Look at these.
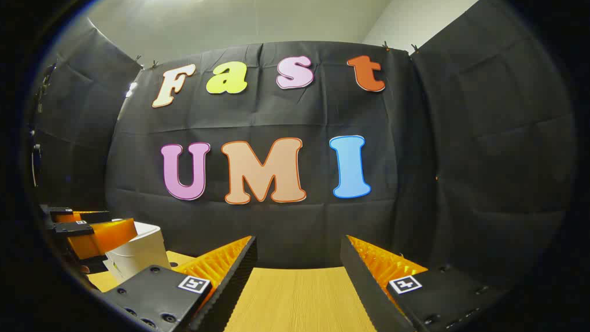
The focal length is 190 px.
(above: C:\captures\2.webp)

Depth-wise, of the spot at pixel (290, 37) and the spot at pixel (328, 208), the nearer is the spot at pixel (328, 208).
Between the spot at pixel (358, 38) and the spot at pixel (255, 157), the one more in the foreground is the spot at pixel (255, 157).
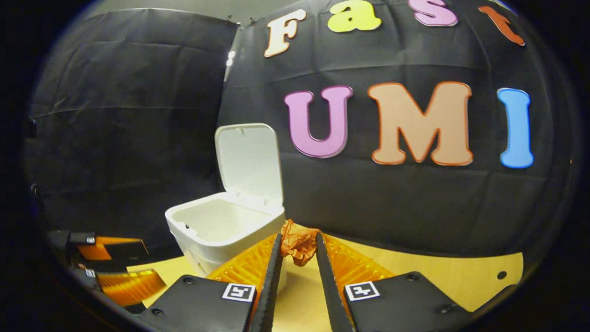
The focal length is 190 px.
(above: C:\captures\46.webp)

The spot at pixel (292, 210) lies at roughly 813 millimeters from the camera.
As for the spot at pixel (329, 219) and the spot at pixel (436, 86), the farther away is the spot at pixel (329, 219).
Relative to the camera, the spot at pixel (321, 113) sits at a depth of 646 millimeters.
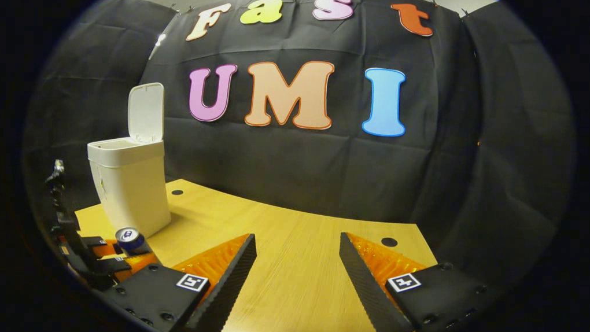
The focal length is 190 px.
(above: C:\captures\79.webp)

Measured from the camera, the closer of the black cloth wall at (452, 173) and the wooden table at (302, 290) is the wooden table.
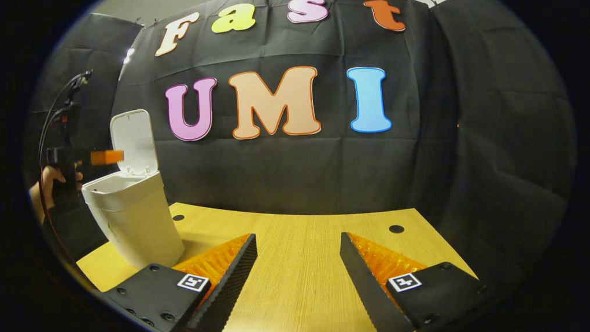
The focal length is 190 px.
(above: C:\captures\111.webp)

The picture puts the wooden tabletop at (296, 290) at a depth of 331 millimeters.
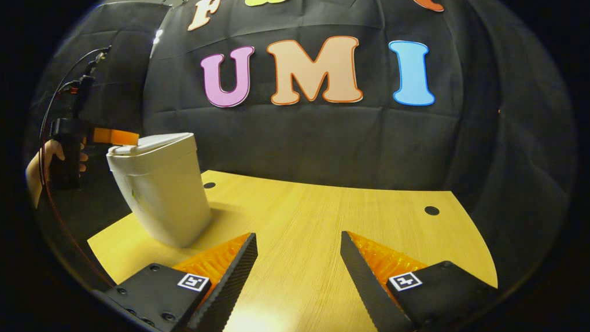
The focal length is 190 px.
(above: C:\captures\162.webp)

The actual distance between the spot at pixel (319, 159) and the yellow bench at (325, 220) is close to 293 millimeters.
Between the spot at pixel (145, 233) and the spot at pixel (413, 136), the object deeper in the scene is the spot at pixel (413, 136).
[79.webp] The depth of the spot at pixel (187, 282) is 63 millimeters.
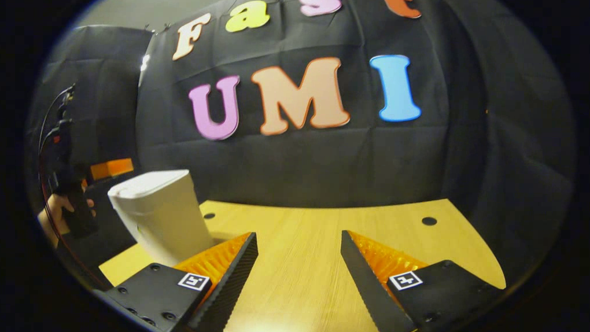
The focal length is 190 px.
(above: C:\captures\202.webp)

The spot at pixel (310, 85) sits 620 millimeters from the camera.
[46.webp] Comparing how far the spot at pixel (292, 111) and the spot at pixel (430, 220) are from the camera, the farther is the spot at pixel (292, 111).
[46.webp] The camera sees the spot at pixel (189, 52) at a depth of 789 millimeters.
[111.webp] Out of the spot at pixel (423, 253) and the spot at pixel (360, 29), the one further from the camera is the spot at pixel (360, 29).
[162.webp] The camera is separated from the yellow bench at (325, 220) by 506 millimeters.
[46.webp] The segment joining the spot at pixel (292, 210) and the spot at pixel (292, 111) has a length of 472 millimeters.
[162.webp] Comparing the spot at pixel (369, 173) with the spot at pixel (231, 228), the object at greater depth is the spot at pixel (369, 173).
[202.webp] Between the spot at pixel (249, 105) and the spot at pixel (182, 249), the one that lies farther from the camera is the spot at pixel (249, 105).
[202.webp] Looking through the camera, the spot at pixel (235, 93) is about 698 millimeters away.
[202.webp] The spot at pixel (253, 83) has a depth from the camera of 668 millimeters.
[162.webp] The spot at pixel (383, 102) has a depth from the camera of 568 millimeters.
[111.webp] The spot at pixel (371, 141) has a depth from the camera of 652 millimeters.
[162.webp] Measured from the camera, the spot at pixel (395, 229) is 431 millimeters away.
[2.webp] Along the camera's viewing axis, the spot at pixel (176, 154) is 743 millimeters out.
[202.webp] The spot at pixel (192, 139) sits 820 millimeters from the camera.
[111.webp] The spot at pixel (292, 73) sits 621 millimeters from the camera.
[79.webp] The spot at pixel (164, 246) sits 360 millimeters from the camera.
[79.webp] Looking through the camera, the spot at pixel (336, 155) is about 653 millimeters away.
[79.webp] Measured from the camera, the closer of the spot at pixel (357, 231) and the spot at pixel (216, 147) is the spot at pixel (357, 231).
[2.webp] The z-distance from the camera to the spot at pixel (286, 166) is 710 millimeters.
